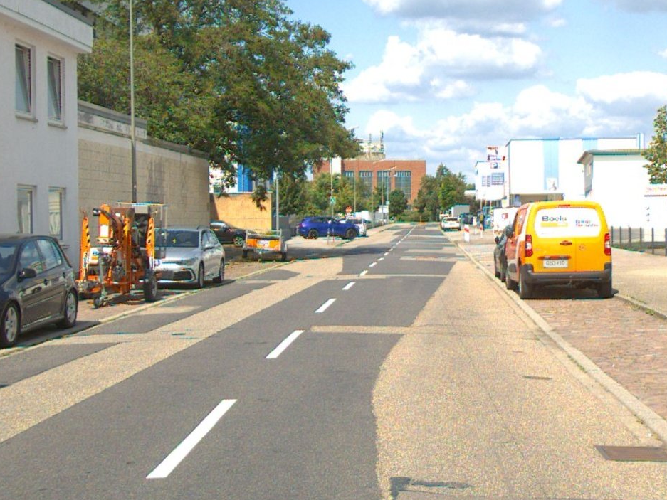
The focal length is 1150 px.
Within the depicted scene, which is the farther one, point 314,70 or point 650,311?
point 314,70

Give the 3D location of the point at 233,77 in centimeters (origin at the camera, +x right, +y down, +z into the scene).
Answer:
(-372, -616, 4329)

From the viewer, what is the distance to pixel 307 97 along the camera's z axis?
153 ft

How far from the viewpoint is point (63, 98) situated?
2908 centimetres

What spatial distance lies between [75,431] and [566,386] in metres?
4.87

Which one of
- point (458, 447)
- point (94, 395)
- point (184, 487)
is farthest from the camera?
point (94, 395)

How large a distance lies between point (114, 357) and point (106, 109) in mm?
25904

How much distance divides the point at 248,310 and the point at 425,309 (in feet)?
10.5

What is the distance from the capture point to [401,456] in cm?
801

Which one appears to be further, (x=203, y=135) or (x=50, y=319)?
(x=203, y=135)

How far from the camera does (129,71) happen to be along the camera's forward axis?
39959 mm

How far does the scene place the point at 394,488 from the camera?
6.95 meters

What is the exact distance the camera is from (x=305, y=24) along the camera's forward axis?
5044cm

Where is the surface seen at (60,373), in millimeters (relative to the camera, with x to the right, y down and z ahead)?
(-3084, 1328, 13300)

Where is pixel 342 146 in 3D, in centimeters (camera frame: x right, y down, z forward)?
(37, -421, 4881)

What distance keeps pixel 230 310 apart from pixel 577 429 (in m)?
12.2

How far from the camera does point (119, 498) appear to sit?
6.94 meters

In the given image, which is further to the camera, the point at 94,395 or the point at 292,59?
the point at 292,59

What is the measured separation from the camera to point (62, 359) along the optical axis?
1450 cm

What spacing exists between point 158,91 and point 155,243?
49.3 feet

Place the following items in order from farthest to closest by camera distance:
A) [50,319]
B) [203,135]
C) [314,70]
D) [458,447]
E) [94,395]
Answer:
[314,70]
[203,135]
[50,319]
[94,395]
[458,447]

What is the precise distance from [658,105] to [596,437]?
132 feet

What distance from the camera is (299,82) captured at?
156ft
